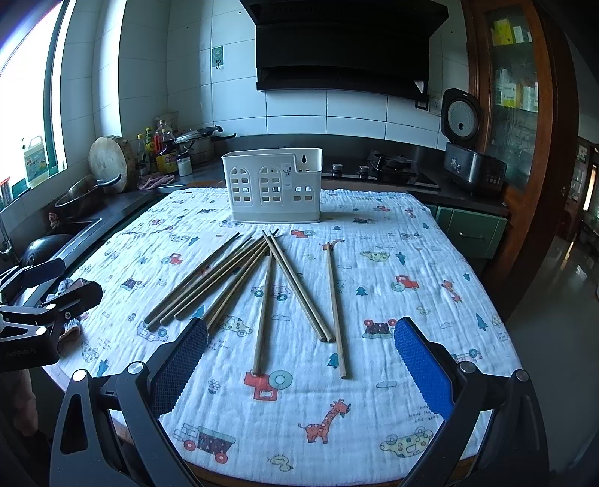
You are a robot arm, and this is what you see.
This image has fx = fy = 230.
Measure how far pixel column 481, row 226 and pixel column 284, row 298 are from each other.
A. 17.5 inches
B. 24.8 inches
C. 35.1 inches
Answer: C.
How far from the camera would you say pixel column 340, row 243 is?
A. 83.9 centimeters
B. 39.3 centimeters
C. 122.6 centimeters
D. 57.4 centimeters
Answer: B.
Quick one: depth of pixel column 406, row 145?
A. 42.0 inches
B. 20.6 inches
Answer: A.
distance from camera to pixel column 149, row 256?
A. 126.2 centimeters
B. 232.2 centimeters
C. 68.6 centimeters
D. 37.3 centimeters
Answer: D.
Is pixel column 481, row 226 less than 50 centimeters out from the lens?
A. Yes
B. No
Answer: B.
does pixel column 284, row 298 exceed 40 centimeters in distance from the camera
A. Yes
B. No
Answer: B.
